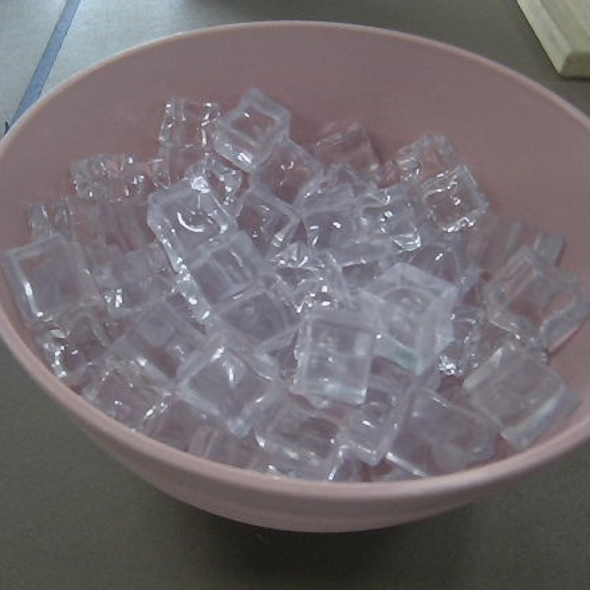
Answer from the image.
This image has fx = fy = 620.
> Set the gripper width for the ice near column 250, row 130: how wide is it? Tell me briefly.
My estimate is 3.1 cm.
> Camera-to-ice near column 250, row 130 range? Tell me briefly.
It's about 25.2 cm away.
